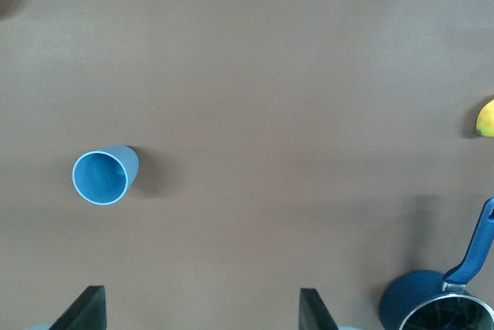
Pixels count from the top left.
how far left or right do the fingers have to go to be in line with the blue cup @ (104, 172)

Left 18.5 cm.

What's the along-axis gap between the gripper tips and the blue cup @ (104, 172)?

37.9 cm.

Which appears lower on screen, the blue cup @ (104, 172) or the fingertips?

The fingertips.

